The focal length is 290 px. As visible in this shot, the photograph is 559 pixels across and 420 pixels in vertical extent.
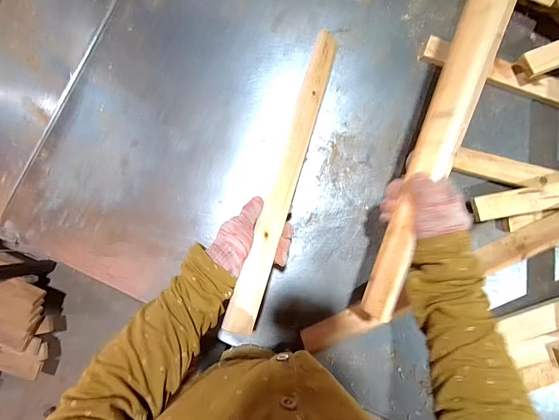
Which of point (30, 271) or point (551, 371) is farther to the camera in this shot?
point (30, 271)

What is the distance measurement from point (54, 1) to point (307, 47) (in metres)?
0.466

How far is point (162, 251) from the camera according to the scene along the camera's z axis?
51.0 cm

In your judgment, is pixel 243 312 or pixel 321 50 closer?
pixel 243 312

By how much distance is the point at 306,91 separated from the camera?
46.2 centimetres

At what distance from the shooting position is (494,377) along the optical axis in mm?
279

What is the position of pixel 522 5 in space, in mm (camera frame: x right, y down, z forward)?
(445, -374, 524)

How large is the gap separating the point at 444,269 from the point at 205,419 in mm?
275

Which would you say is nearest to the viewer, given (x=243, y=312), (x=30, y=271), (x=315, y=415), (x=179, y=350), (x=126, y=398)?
(x=315, y=415)

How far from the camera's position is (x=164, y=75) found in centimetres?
52.1

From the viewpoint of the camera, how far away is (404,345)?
1.609ft

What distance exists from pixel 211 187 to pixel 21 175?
1.119ft

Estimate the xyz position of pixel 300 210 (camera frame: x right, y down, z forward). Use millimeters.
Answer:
(36, 0, 506)

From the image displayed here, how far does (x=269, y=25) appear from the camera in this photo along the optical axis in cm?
52.2

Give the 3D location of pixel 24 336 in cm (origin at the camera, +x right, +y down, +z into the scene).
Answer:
(-91.0, 45.3, 102.2)

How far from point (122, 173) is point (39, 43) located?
28.3cm

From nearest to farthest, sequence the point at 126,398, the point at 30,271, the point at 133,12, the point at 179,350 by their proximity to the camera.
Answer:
the point at 126,398
the point at 179,350
the point at 133,12
the point at 30,271

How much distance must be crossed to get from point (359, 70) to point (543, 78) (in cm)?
32.3

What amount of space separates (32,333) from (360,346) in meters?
1.210

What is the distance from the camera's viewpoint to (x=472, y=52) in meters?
0.348

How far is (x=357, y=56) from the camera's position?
20.78 inches

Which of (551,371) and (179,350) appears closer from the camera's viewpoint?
(179,350)

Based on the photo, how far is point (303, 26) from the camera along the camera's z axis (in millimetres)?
522
